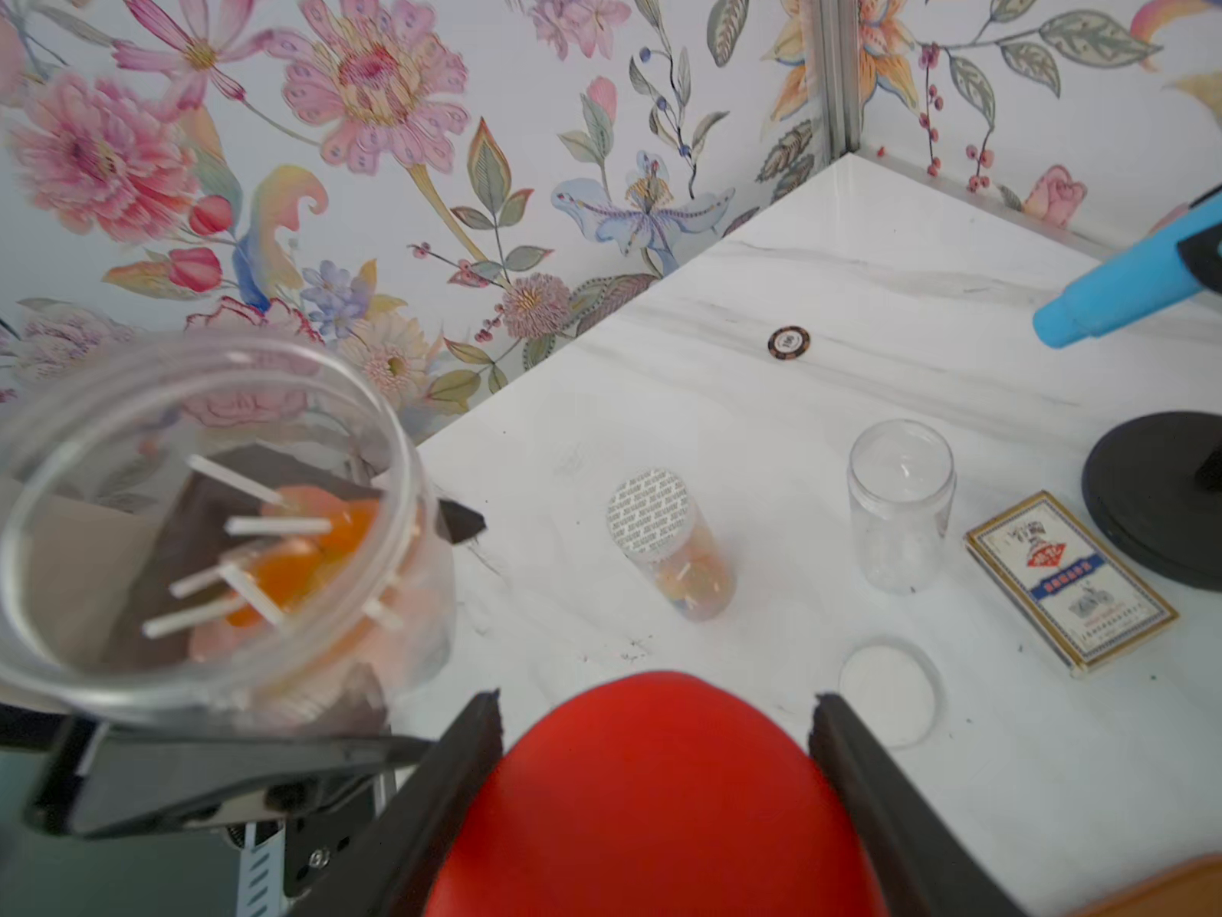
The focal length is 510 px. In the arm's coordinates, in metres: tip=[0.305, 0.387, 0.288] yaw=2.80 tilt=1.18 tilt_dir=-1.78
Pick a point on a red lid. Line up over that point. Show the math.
Red lid: pixel (654, 795)
Going straight down, the gripper lands at: (659, 734)
Gap right in the picture ≈ 0.004 m
Gap up in the picture ≈ -0.011 m
Picture right, in the arm's axes = (cos(yaw), sin(yaw)) = (cos(2.80), sin(2.80)) = (-0.942, 0.335)
Picture up, in the arm's axes = (-sin(yaw), cos(yaw)) = (-0.335, -0.942)
Move = gap right * picture right + gap up * picture up = 0.004 * (-0.942, 0.335) + (-0.011) * (-0.335, -0.942) = (0.000, 0.012) m
New position = tip + move = (0.305, 0.387) + (0.000, 0.012) = (0.305, 0.399) m
Length of the move = sqrt(0.000^2 + 0.012^2) = 0.012 m
Lined up to begin with (within 0.02 m)? 0.012 < 0.02, so yes
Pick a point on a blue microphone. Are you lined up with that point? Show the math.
Blue microphone: pixel (1141, 289)
Going straight down, the gripper lands at: (659, 734)
Gap right in the picture ≈ 0.200 m
Gap up in the picture ≈ 0.179 m
Picture right, in the arm's axes = (cos(yaw), sin(yaw)) = (cos(2.80), sin(2.80)) = (-0.942, 0.335)
Picture up, in the arm's axes = (-sin(yaw), cos(yaw)) = (-0.335, -0.942)
Move = gap right * picture right + gap up * picture up = 0.200 * (-0.942, 0.335) + 0.179 * (-0.335, -0.942) = (-0.248, -0.102) m
New position = tip + move = (0.305, 0.387) + (-0.248, -0.102) = (0.057, 0.285) m
Length of the move = sqrt((-0.248)^2 + (-0.102)^2) = 0.268 m
Lined up (within 0.02 m)? 0.268 >= 0.02, so no
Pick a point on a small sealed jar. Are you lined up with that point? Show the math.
Small sealed jar: pixel (673, 550)
Going straight down, the gripper lands at: (659, 734)
Gap right in the picture ≈ -0.045 m (measured parallel to the ground, though from here the point appears right of the landing spot)
Gap up in the picture ≈ 0.125 m
Picture right, in the arm's axes = (cos(yaw), sin(yaw)) = (cos(2.80), sin(2.80)) = (-0.942, 0.335)
Picture up, in the arm's axes = (-sin(yaw), cos(yaw)) = (-0.335, -0.942)
Move = gap right * picture right + gap up * picture up = -0.045 * (-0.942, 0.335) + 0.125 * (-0.335, -0.942) = (0.001, -0.133) m
New position = tip + move = (0.305, 0.387) + (0.001, -0.133) = (0.306, 0.254) m
Length of the move = sqrt(0.001^2 + (-0.133)^2) = 0.133 m
Lined up (within 0.02 m)? 0.133 >= 0.02, so no
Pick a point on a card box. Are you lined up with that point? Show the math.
Card box: pixel (1066, 581)
Going straight down, the gripper lands at: (659, 734)
Gap right in the picture ≈ 0.174 m
Gap up in the picture ≈ 0.114 m
Picture right, in the arm's axes = (cos(yaw), sin(yaw)) = (cos(2.80), sin(2.80)) = (-0.942, 0.335)
Picture up, in the arm's axes = (-sin(yaw), cos(yaw)) = (-0.335, -0.942)
Move = gap right * picture right + gap up * picture up = 0.174 * (-0.942, 0.335) + 0.114 * (-0.335, -0.942) = (-0.202, -0.049) m
New position = tip + move = (0.305, 0.387) + (-0.202, -0.049) = (0.103, 0.338) m
Length of the move = sqrt((-0.202)^2 + (-0.049)^2) = 0.208 m
Lined up (within 0.02 m)? 0.208 >= 0.02, so no
